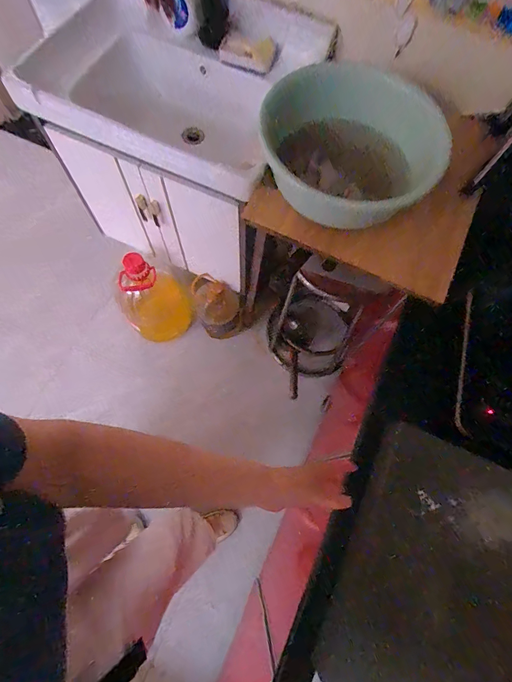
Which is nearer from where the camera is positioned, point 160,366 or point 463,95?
point 463,95

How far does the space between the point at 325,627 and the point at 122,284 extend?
1057 mm

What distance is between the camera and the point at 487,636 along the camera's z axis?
1.681 feet

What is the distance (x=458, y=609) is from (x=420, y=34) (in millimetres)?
1165

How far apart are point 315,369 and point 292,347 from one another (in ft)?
0.396

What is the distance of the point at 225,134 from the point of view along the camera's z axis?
3.897 ft

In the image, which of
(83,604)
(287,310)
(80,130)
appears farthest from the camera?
(287,310)

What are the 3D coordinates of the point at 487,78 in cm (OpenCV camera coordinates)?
(52.6, -59.2, 80.2)

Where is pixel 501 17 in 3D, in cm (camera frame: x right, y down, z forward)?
(50.2, -65.7, 72.7)

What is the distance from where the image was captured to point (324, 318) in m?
1.230

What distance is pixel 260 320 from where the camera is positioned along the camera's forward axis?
1310 mm

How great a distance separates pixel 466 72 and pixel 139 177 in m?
0.801

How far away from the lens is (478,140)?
875 mm

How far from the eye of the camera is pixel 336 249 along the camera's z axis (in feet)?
2.866

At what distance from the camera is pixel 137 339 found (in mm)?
1340

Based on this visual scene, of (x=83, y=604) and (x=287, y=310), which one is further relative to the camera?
(x=287, y=310)

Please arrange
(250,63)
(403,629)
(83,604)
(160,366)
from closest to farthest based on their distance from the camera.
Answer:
(403,629) < (83,604) < (250,63) < (160,366)

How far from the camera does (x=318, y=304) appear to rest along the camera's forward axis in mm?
1168

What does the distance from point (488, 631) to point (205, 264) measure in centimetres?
118.7

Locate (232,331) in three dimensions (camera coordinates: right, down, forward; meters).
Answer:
(-0.086, -0.032, 1.346)

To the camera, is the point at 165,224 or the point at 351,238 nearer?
the point at 351,238

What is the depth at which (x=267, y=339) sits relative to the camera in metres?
1.334

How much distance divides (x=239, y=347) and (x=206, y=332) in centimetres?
13.9
